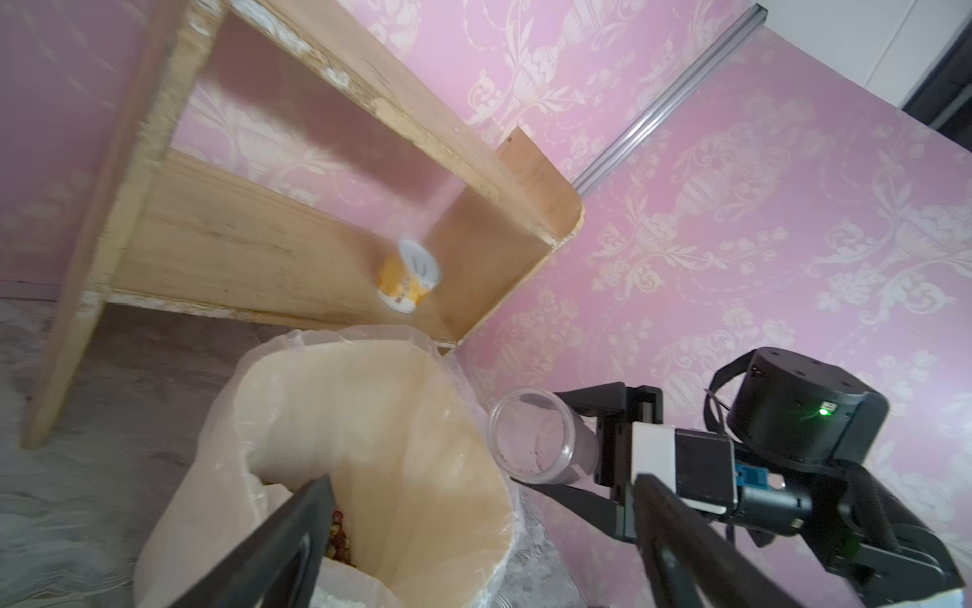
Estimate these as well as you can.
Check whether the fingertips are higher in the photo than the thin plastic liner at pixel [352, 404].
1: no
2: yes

1: no

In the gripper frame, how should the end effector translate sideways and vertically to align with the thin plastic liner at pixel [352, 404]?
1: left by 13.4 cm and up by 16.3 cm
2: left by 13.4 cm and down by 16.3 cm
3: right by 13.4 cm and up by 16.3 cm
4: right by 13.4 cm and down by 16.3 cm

2: left by 13.4 cm and down by 16.3 cm

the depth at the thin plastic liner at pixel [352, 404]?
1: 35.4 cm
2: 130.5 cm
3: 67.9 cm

1: 35.4 cm

